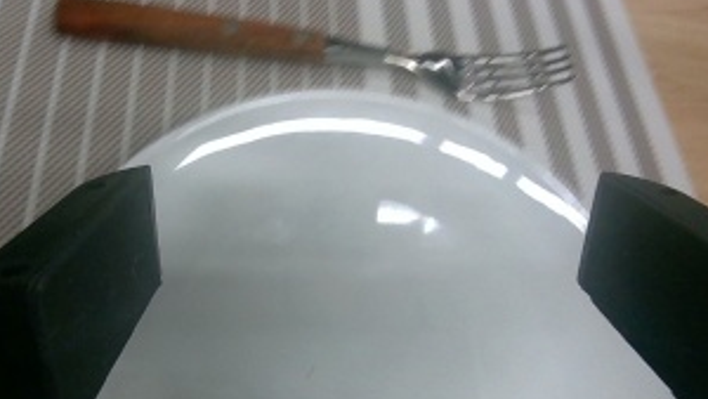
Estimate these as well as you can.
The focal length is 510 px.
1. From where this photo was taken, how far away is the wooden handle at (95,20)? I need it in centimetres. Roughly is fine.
19 centimetres
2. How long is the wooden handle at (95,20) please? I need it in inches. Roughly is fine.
4 inches
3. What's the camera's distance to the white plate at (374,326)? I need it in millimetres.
166 millimetres
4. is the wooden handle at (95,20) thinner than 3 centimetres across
Yes
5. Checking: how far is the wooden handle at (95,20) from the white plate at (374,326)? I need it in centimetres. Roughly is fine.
15 centimetres
